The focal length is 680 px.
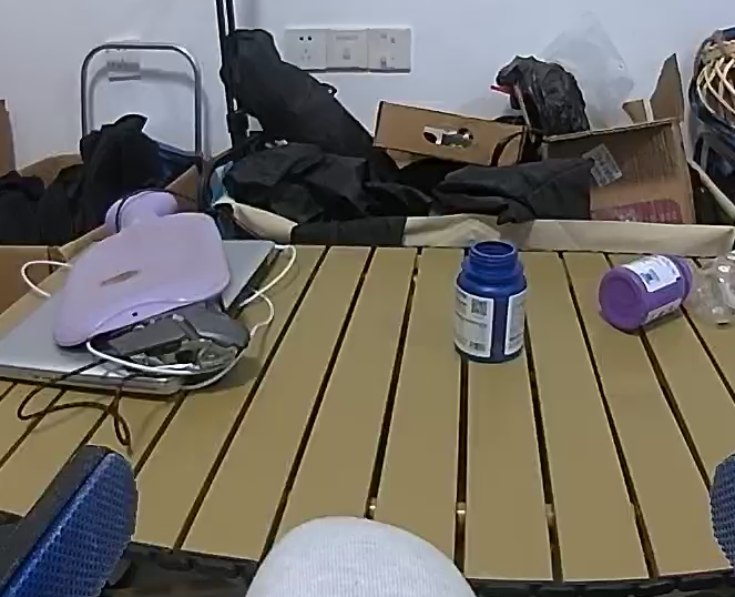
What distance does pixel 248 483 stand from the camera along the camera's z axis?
46.2 cm

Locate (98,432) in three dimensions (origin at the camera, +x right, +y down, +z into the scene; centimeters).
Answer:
(-21.7, 10.9, 51.3)

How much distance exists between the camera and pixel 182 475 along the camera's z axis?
1.538 ft

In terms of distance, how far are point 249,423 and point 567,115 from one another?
2.568 ft

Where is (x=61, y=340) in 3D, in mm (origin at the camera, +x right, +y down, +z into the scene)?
(-281, 41, 582)

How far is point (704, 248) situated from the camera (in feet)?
2.719

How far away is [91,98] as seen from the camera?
1377 mm

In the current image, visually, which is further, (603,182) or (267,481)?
(603,182)

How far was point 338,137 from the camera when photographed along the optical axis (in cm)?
111.0

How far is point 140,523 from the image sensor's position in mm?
423

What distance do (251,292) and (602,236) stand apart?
0.449 metres

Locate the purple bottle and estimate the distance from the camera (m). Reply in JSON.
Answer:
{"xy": [640, 292], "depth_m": 0.605}

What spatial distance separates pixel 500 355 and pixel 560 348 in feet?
0.216

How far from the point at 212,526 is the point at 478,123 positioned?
70.5 centimetres

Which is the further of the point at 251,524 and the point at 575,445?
the point at 575,445

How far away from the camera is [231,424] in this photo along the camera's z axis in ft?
1.724

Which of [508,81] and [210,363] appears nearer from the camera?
[210,363]

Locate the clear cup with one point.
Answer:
(734, 283)

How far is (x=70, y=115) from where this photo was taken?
4.602 feet
